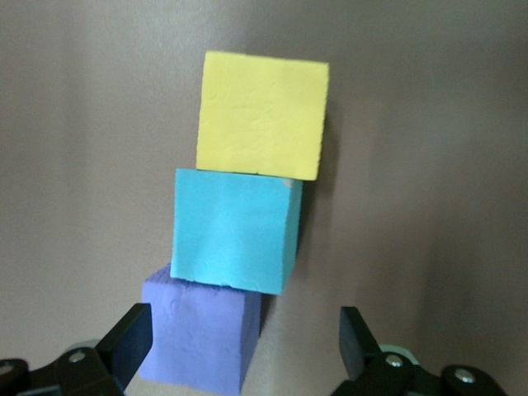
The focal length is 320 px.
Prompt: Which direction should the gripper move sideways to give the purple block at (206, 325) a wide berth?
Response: right

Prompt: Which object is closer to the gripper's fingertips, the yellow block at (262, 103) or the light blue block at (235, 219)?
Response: the light blue block

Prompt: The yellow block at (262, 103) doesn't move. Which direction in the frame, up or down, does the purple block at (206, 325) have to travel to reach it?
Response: up

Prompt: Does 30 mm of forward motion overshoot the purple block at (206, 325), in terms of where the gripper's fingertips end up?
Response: yes

